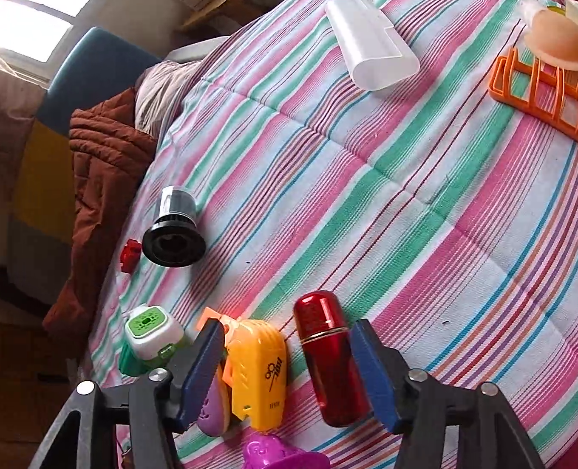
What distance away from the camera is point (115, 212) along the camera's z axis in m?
0.370

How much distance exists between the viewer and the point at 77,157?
399mm

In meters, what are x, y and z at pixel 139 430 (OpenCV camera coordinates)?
(-0.038, 0.049, 0.044)

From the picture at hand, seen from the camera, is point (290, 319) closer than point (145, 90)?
Yes

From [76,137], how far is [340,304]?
610mm

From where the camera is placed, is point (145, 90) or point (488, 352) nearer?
point (488, 352)

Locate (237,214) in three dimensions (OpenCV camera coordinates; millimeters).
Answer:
(-44, -17, 220)

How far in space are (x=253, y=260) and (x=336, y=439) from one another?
0.450 ft

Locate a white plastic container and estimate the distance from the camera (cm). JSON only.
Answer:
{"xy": [371, 44], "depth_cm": 15.1}

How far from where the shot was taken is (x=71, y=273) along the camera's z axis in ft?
1.186

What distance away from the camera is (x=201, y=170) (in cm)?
27.6

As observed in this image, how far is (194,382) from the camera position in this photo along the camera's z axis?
0.074 metres

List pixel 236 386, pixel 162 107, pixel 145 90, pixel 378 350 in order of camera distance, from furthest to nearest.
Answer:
pixel 145 90 > pixel 162 107 > pixel 236 386 > pixel 378 350

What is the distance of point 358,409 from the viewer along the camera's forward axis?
0.334ft

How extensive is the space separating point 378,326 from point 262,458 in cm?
10.0

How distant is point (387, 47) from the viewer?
0.145m

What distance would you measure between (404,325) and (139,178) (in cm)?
43.9

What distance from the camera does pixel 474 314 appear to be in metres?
0.098

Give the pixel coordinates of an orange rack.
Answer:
(565, 110)
